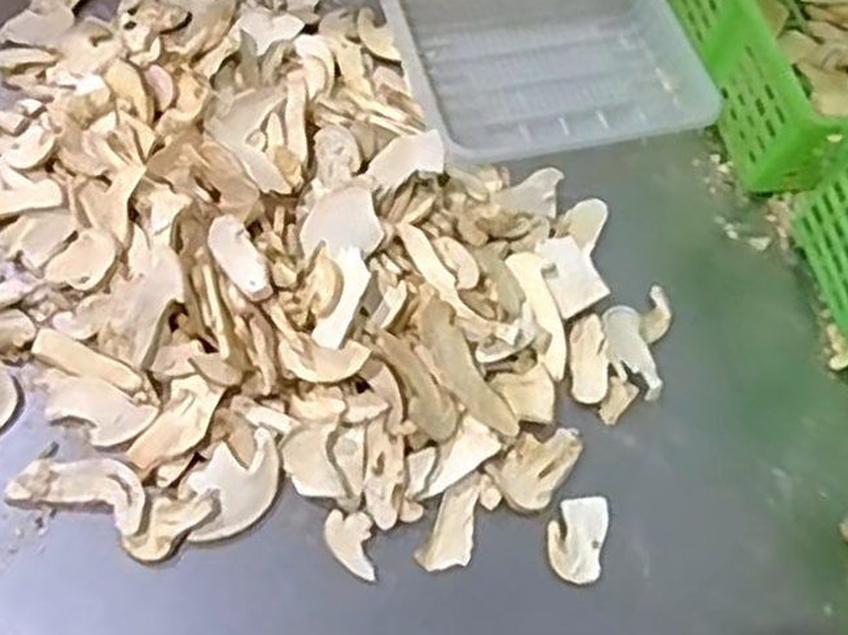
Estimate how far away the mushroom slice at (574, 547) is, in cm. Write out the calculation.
Endpoints: (585, 496), (569, 585)
Physical size ~ 4.7 cm
Size in pixels = sqrt((585 - 569)**2 + (585 - 496)**2) = 90 px
Focal length ~ 890 px
Distance = focal length * physical size / size in pixels = 890 * 4.7 / 90 = 46.5 cm
